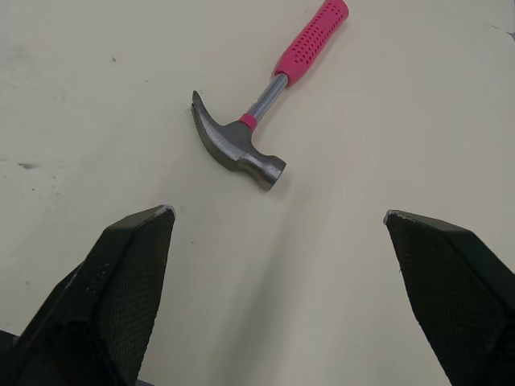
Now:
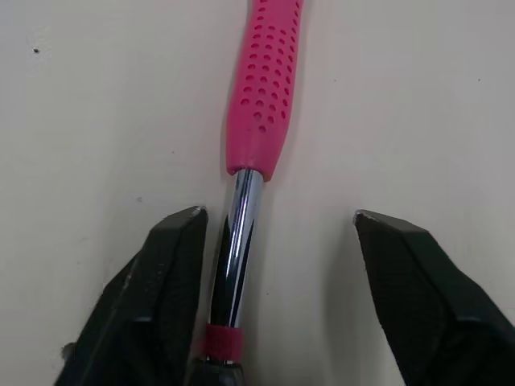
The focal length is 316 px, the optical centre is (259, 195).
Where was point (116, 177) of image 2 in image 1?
[234, 69]
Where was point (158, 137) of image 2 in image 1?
[258, 61]
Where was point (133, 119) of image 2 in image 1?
[250, 50]
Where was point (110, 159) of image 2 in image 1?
[234, 61]
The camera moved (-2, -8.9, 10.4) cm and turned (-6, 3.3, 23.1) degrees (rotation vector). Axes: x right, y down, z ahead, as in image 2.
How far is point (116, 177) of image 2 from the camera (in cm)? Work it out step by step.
Match in image 1: (234, 69)
Lens distortion: small
With the camera's turn undone = (234, 69) rotated by (6, -3.3, -23.1) degrees = (157, 53)
Shift in y = 53 − 177 = -124 px
Pixels from centre = 53 − 195 = -142 px
Depth = (focal length × move down − pixels from centre × move ahead) / shift = (316 × (-8.9) − (-142) × 10.4) / (-124) = (-2812.4 − (-1476.8)) / (-124) = -1335.6 / (-124) = 10.8 cm
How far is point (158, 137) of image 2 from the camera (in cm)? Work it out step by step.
Match in image 1: (258, 61)
Lens distortion: small
With the camera's turn undone = (258, 61) rotated by (6, -3.3, -23.1) degrees = (177, 36)
Shift in y = 36 − 137 = -101 px
Pixels from centre = 36 − 195 = -159 px
Depth = (focal length × move down − pixels from centre × move ahead) / shift = (316 × (-8.9) − (-159) × 10.4) / (-101) = (-2812.4 − (-1653.6)) / (-101) = -1158.8 / (-101) = 11.5 cm
